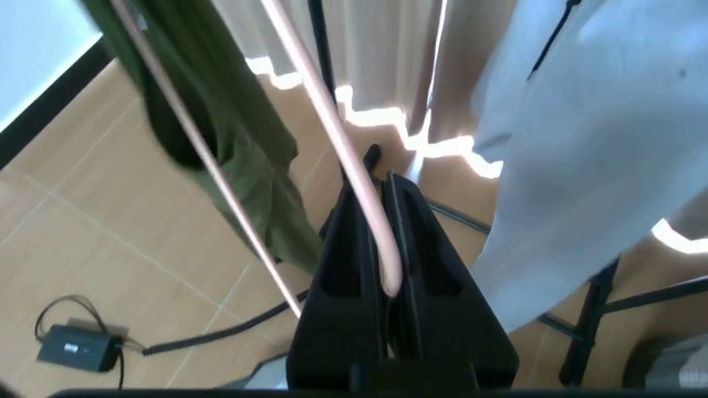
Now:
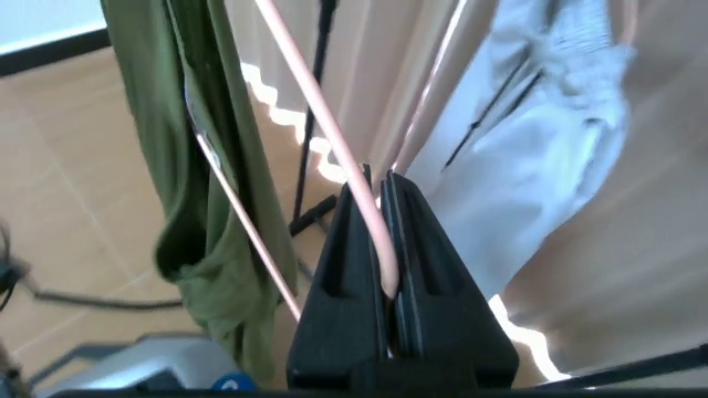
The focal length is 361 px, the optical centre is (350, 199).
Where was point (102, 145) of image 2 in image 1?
[128, 188]
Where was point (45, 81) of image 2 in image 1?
[47, 147]
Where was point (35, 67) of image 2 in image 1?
[31, 138]
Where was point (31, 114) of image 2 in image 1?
[52, 185]
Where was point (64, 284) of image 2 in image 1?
[162, 333]
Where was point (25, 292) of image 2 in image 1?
[134, 353]
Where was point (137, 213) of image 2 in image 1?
[193, 242]
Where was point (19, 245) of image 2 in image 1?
[107, 315]
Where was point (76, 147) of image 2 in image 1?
[107, 200]
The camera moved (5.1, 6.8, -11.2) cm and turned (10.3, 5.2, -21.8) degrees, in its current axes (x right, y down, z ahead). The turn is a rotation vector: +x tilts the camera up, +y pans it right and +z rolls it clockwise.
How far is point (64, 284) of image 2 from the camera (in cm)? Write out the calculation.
Same point in image 1: (162, 333)
Lens distortion: small
With the camera's turn undone = (162, 333) rotated by (-10.3, -5.2, 21.8) degrees = (48, 322)
Parallax in y = 322 − 284 = 38 px
Pixels from centre = 322 − 199 = 123 px
Depth = (focal length × move down − pixels from centre × move ahead) ÷ parallax = (361 × 6.8 − 123 × (-11.2)) ÷ 38 = (2454.8 − (-1377.6)) ÷ 38 = 3832.4 ÷ 38 = 100.9 cm
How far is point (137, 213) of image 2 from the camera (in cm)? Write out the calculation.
Same point in image 1: (193, 242)
Lens distortion: small
With the camera's turn undone = (193, 242) rotated by (-10.3, -5.2, 21.8) degrees = (131, 238)
Parallax in y = 238 − 213 = 25 px
Pixels from centre = 238 − 199 = 39 px
Depth = (focal length × move down − pixels from centre × move ahead) ÷ parallax = (361 × 6.8 − 39 × (-11.2)) ÷ 25 = (2454.8 − (-436.8)) ÷ 25 = 2891.6 ÷ 25 = 115.7 cm
